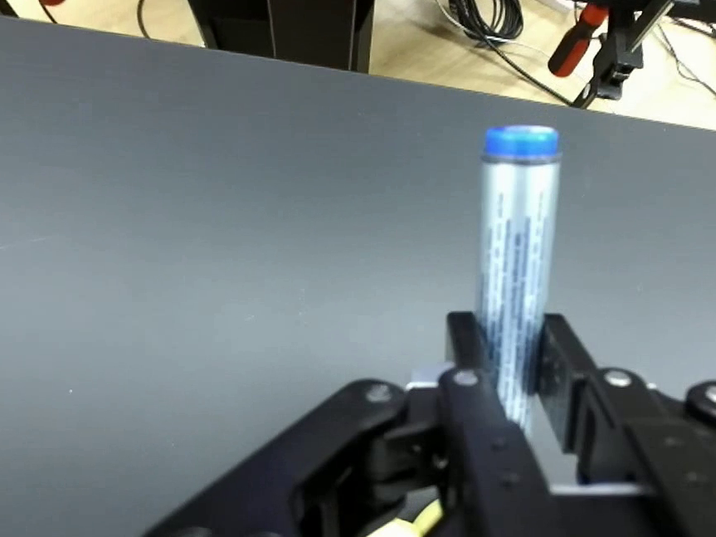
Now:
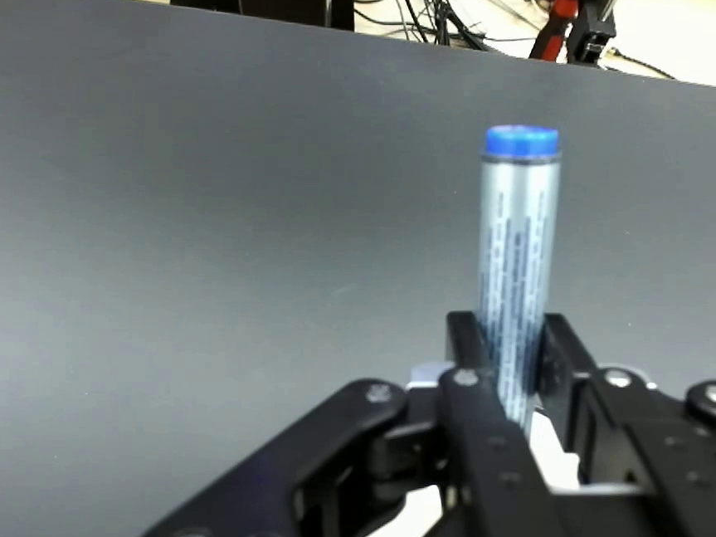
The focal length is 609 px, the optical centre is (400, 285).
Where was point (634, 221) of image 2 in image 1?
[644, 277]
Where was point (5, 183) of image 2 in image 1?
[79, 245]
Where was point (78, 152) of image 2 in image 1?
[142, 213]
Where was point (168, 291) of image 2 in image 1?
[232, 350]
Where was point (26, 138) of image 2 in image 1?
[93, 198]
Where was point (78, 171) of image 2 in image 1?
[143, 232]
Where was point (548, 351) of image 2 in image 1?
on the gripper
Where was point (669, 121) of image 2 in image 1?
[684, 172]
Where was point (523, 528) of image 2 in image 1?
on the gripper
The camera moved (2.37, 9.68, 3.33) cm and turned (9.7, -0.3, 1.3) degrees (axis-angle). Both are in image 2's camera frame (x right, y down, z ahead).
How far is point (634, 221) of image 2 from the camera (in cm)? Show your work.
Same point in image 1: (644, 277)
Lens distortion: small
Corrected for the turn = (644, 277) rotated by (-9.7, 0.3, -1.3) degrees = (651, 375)
Disparity in y = 375 − 221 = 154 px
Pixels from centre = 375 − 285 = 90 px
Depth = (focal length × move down − pixels from centre × move ahead) ÷ disparity = (609 × 9.68 − 90 × 3.33) ÷ 154 = (5895.12 − 299.7) ÷ 154 = 5595.42 ÷ 154 = 36.3 cm
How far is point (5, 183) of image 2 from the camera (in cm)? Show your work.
Same point in image 1: (79, 245)
Lens distortion: small
Corrected for the turn = (79, 245) rotated by (-9.7, 0.3, -1.3) degrees = (82, 356)
Disparity in y = 356 − 183 = 173 px
Pixels from centre = 356 − 285 = 71 px
Depth = (focal length × move down − pixels from centre × move ahead) ÷ disparity = (609 × 9.68 − 71 × 3.33) ÷ 173 = (5895.12 − 236.43) ÷ 173 = 5658.69 ÷ 173 = 32.7 cm
